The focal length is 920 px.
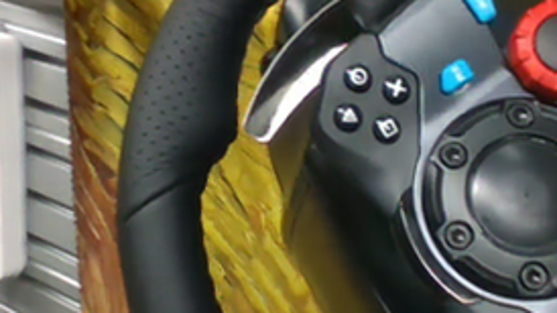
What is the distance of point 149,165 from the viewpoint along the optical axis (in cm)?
29.6

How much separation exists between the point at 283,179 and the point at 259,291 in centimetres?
16.9

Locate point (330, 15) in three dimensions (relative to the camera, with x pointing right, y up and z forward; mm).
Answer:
(20, 56, 362)

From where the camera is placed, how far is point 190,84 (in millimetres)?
302

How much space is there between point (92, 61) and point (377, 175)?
35.9 cm

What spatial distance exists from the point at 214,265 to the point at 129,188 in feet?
1.178

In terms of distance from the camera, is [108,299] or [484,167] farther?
[108,299]

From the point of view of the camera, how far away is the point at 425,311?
0.347 meters

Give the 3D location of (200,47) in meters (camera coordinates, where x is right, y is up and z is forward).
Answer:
(-0.026, 0.036, 0.305)

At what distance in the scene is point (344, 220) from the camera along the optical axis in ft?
1.235

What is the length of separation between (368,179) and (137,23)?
338 millimetres

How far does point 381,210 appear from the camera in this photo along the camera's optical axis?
32.5cm

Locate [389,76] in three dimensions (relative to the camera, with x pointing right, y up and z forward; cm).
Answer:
(3.9, 2.8, 32.0)

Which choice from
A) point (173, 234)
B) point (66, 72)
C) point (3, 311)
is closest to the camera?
point (173, 234)

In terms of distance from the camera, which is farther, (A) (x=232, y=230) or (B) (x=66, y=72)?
(B) (x=66, y=72)

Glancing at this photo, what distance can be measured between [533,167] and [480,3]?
0.060 meters

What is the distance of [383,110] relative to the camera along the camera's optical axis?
320mm

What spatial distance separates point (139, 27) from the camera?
620mm

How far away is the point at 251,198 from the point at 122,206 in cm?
32.1

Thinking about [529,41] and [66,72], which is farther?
[66,72]

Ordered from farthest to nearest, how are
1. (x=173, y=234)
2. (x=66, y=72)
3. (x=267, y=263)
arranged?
(x=66, y=72) > (x=267, y=263) > (x=173, y=234)

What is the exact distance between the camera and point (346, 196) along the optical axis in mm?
367

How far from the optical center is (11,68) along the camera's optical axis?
71.5 cm
